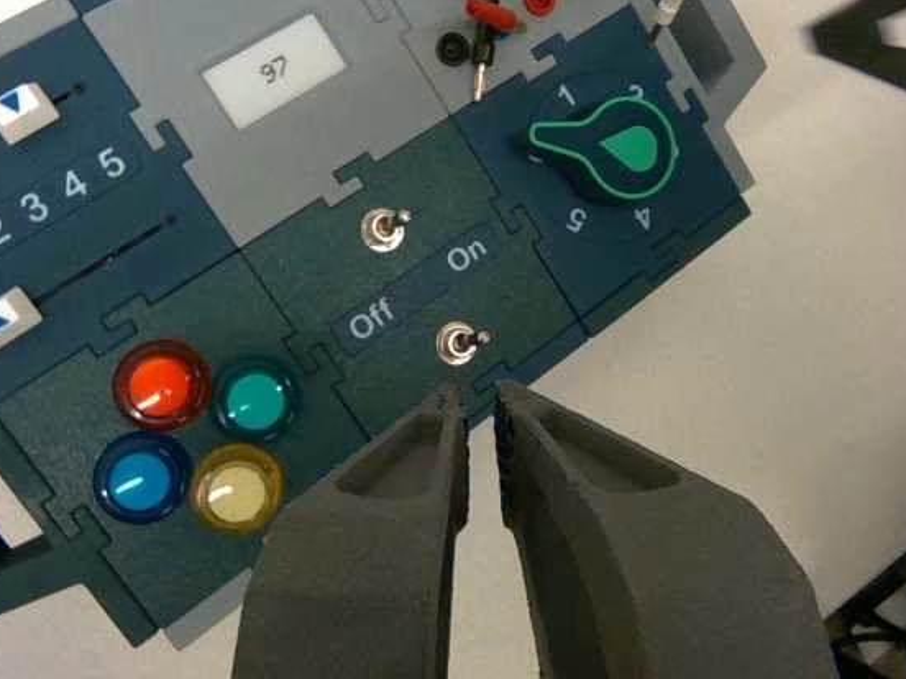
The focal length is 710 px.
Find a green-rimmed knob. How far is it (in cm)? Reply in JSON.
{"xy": [611, 150], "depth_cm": 28.6}
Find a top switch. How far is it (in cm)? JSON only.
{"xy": [22, 112], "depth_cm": 23.6}
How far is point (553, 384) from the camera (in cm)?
38.1
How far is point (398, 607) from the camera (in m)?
0.069
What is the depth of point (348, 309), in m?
0.278
